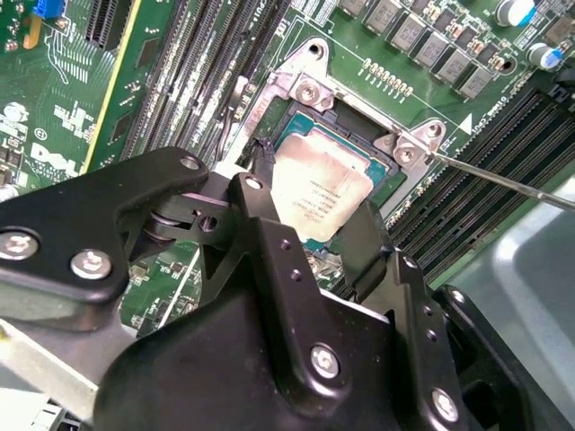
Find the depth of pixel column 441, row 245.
171 mm

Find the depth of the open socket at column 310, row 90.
133 mm

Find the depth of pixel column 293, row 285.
77 mm

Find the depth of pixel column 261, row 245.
85 mm

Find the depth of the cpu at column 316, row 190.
151 mm

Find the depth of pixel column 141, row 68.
120 mm

